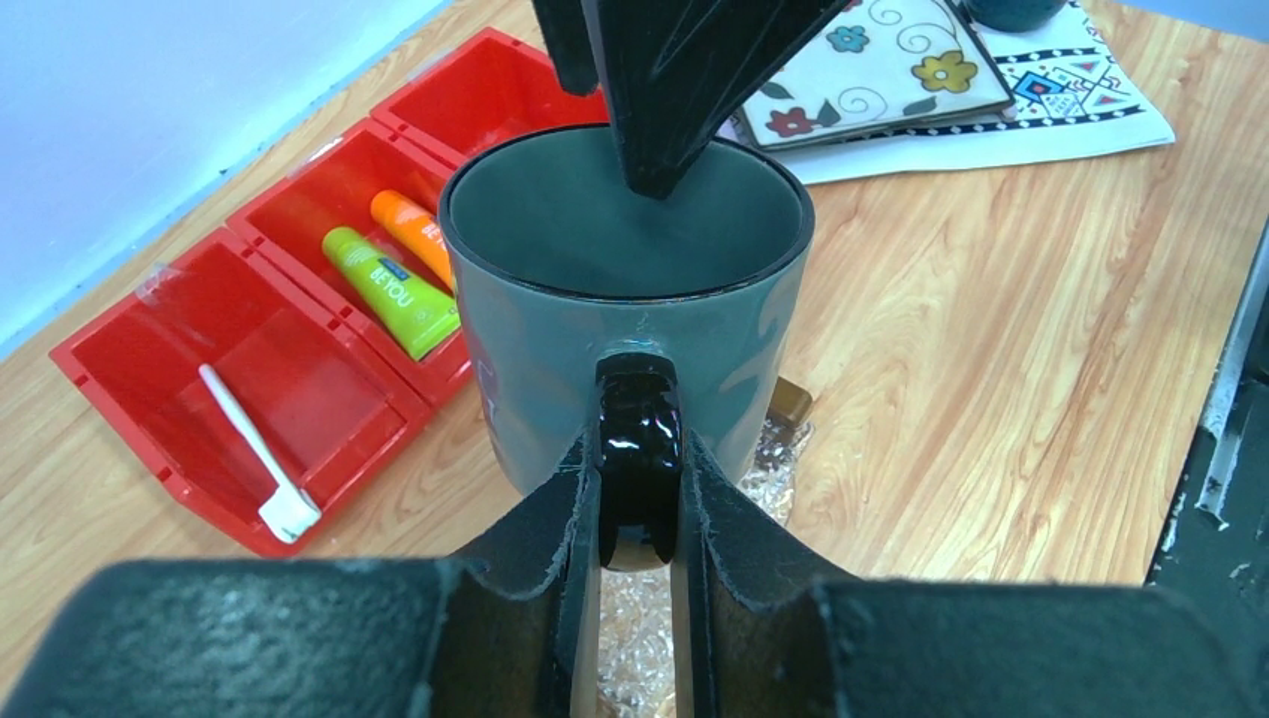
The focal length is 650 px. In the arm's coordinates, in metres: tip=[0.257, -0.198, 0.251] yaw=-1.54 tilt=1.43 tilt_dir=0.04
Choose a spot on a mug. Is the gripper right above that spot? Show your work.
Mug: pixel (596, 246)
Going straight down, the gripper lands at: (640, 440)
Offset right in the image ~ -0.017 m
Offset up in the image ~ 0.076 m
Image right, in the arm's axes = (cos(yaw), sin(yaw)) = (cos(-1.54), sin(-1.54)) = (0.031, -1.000)
Image up, in the arm's axes = (-sin(yaw), cos(yaw)) = (1.000, 0.031)
Move = offset right * image right + offset up * image up = -0.017 * (0.031, -1.000) + 0.076 * (1.000, 0.031) = (0.075, 0.019) m
Target = tip + move = (0.257, -0.198) + (0.075, 0.019) = (0.332, -0.179) m
Distance to move = sqrt(0.075**2 + 0.019**2) = 0.077 m
Lined up (within 0.02 m)? 0.077 >= 0.02, so no
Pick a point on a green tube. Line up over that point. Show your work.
Green tube: pixel (416, 310)
Going straight down, the gripper lands at: (640, 440)
Offset right in the image ~ -0.163 m
Offset up in the image ~ 0.178 m
Image right, in the arm's axes = (cos(yaw), sin(yaw)) = (cos(-1.54), sin(-1.54)) = (0.031, -1.000)
Image up, in the arm's axes = (-sin(yaw), cos(yaw)) = (1.000, 0.031)
Move = offset right * image right + offset up * image up = -0.163 * (0.031, -1.000) + 0.178 * (1.000, 0.031) = (0.173, 0.169) m
Target = tip + move = (0.257, -0.198) + (0.173, 0.169) = (0.430, -0.029) m
Distance to move = sqrt(0.173**2 + 0.169**2) = 0.242 m
Lined up already (within 0.02 m)? 0.242 >= 0.02, so no
